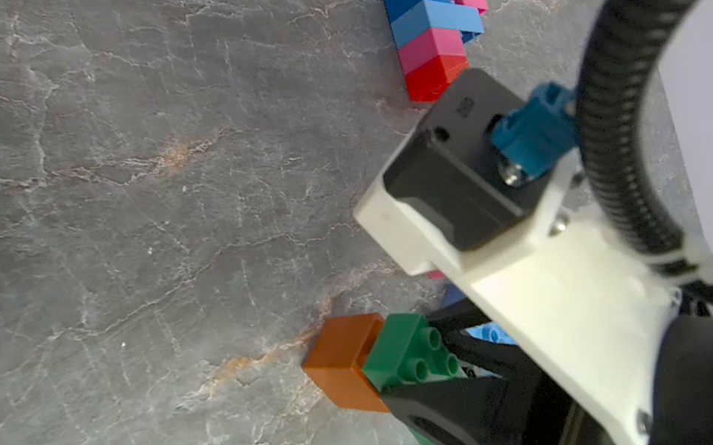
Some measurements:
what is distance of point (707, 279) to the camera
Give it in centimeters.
12.3 cm
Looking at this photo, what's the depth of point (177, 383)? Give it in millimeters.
216 mm
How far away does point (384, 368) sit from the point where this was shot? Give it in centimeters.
21.7 cm
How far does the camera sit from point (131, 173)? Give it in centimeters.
21.8 cm
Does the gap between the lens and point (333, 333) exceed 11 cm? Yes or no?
yes
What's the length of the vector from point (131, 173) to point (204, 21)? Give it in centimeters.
9.7 cm
